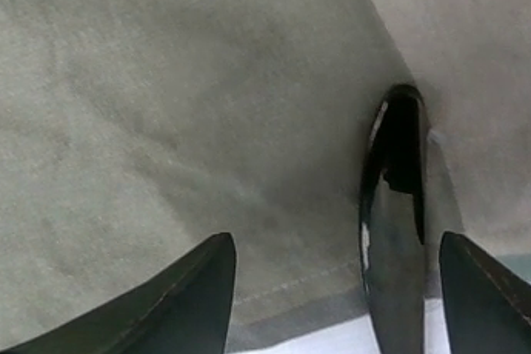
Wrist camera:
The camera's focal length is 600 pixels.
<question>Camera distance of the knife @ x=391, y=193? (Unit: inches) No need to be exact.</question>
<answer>6 inches.</answer>
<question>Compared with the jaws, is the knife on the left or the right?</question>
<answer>Right.</answer>
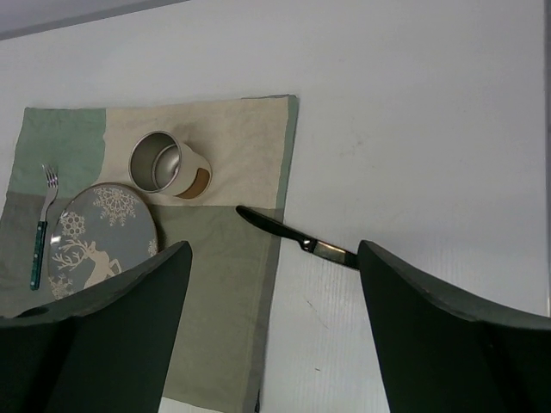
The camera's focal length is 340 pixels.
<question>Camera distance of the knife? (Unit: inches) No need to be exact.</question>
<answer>16 inches.</answer>
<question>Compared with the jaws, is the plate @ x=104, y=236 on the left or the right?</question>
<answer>Left.</answer>
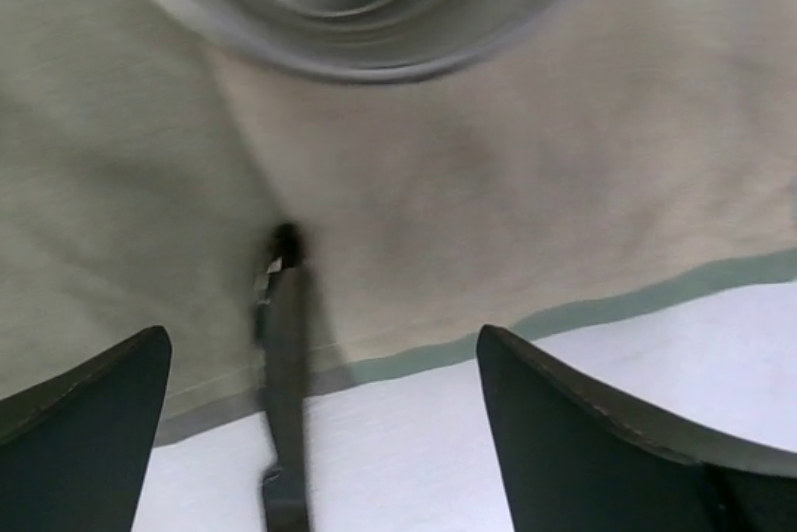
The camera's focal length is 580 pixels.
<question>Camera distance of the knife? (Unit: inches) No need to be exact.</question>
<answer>7 inches.</answer>
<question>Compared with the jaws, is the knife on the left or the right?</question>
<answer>Left.</answer>
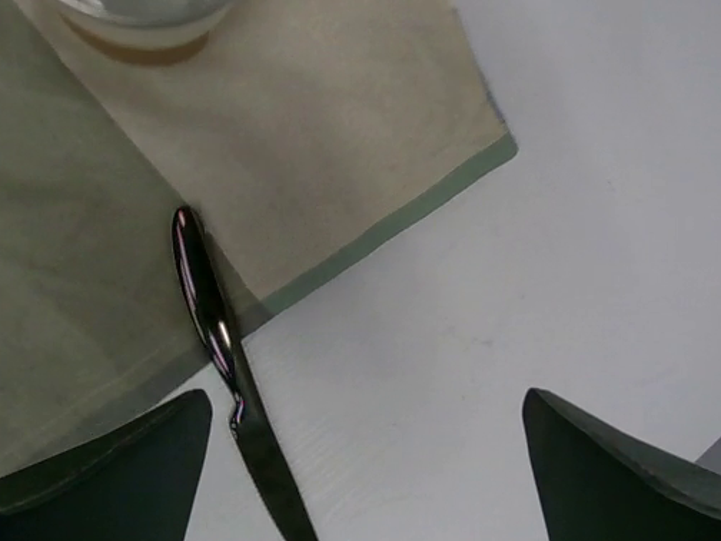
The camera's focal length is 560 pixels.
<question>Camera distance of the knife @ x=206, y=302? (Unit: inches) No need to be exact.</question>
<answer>10 inches.</answer>
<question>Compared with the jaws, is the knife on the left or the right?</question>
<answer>Left.</answer>
